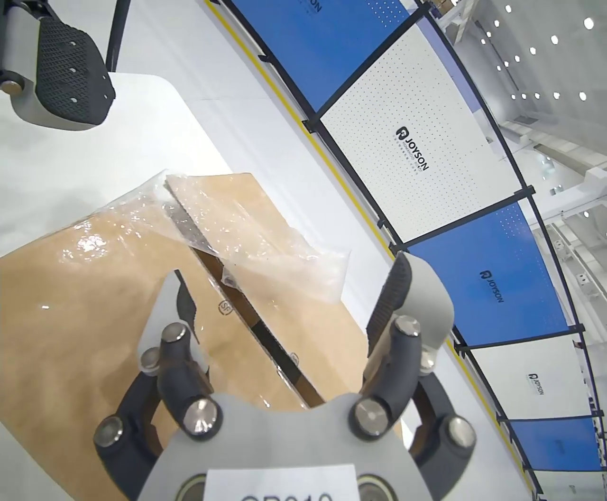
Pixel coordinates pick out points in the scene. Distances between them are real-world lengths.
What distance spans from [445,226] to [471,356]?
157.5 centimetres

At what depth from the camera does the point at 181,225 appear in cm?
15.4

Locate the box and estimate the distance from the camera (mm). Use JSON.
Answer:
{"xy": [94, 309], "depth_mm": 120}

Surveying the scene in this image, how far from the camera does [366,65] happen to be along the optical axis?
5.649 ft

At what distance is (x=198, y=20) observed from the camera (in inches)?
67.51

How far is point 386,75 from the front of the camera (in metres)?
1.71

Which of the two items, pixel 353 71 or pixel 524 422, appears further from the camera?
pixel 524 422

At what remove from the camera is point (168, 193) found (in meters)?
0.15

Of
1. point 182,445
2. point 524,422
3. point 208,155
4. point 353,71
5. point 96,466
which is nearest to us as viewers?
point 182,445

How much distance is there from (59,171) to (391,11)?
223.1cm

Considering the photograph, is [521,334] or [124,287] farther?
[521,334]

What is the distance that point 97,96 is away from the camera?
11.5 centimetres

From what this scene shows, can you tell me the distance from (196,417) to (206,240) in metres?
0.12

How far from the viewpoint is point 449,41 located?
1.47 m

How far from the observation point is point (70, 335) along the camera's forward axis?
111mm

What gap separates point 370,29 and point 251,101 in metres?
1.04

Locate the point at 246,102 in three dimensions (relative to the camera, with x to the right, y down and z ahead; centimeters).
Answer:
(-36.2, -110.6, 167.8)

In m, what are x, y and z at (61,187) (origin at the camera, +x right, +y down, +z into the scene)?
(-0.281, -0.077, 0.264)
